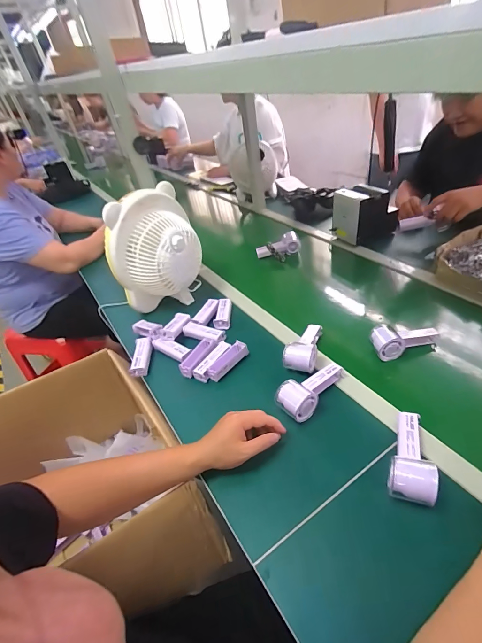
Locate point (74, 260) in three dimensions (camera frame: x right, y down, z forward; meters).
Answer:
(-0.570, -0.196, 1.236)

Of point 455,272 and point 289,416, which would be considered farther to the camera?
point 455,272

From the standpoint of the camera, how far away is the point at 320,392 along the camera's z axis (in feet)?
1.894

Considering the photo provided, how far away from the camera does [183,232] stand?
2.738 ft

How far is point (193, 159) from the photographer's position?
236.5cm

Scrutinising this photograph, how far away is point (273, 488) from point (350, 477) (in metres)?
0.120

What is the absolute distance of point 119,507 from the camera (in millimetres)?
461

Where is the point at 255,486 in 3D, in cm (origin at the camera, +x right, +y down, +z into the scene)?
(2.5, 26.3, 47.8)

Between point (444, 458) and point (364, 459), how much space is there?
12.3 centimetres

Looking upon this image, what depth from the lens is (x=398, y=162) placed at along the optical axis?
171.4 centimetres

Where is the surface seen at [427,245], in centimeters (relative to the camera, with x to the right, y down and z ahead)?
(61.0, -23.6, 100.4)

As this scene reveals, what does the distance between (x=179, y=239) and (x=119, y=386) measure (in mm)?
397

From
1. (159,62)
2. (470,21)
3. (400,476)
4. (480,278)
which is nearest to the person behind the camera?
(470,21)

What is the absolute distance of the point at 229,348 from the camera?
0.708 meters

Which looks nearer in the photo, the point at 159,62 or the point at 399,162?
the point at 159,62

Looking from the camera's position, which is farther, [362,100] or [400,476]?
[362,100]

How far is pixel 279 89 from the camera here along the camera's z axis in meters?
0.496

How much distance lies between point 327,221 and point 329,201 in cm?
15.2

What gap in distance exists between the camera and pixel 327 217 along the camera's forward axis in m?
1.267

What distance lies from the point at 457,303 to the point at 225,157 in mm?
1921

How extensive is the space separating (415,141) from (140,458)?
75.98 inches

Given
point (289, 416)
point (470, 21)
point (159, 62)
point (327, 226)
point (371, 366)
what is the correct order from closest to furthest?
point (470, 21), point (289, 416), point (159, 62), point (327, 226), point (371, 366)

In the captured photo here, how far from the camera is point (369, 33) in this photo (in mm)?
356
